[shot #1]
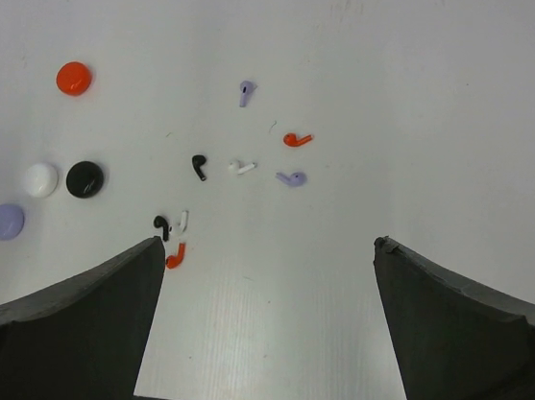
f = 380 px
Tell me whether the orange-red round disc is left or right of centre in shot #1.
Left.

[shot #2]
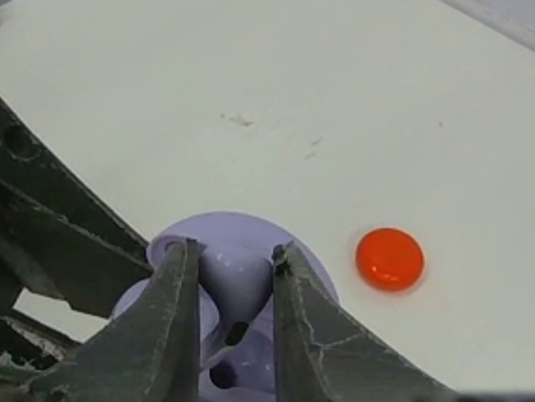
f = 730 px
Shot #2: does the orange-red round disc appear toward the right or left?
Right.

